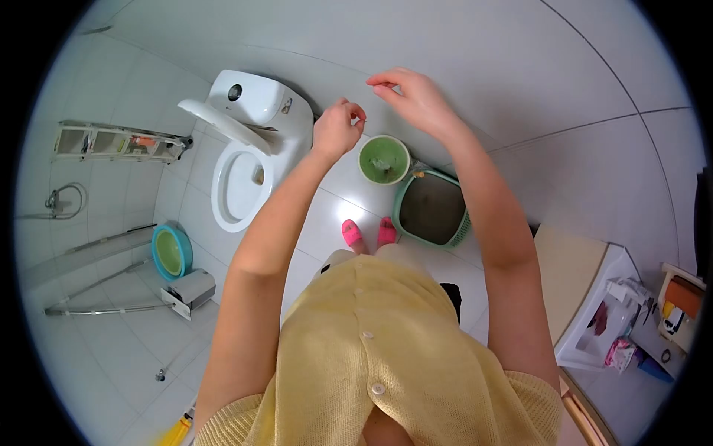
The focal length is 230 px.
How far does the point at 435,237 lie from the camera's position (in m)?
1.22

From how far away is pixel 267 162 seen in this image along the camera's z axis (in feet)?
3.10

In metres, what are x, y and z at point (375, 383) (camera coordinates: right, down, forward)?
(0.012, 0.145, 0.173)

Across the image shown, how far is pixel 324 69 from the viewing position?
0.88 metres

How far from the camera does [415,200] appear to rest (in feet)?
4.11

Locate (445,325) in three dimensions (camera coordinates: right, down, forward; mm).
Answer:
(97, 118, 238)

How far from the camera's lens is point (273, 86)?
0.62 m

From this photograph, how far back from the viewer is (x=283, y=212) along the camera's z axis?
0.929 ft

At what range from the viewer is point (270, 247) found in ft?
0.89

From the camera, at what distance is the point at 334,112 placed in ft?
1.09

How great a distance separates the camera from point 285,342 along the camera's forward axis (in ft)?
0.70

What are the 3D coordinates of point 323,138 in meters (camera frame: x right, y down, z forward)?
(-0.060, -0.134, 0.333)

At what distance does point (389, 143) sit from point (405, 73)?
76.3 centimetres
